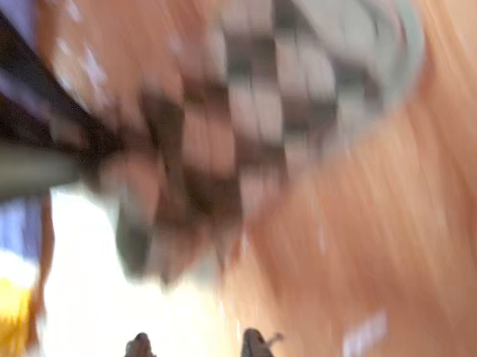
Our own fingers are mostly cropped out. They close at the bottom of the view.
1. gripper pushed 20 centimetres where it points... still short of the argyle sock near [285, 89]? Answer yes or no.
No
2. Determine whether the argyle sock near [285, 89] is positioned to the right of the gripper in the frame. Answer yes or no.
Yes
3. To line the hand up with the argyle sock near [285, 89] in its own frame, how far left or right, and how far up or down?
4.7 centimetres to the right, 4.7 centimetres up
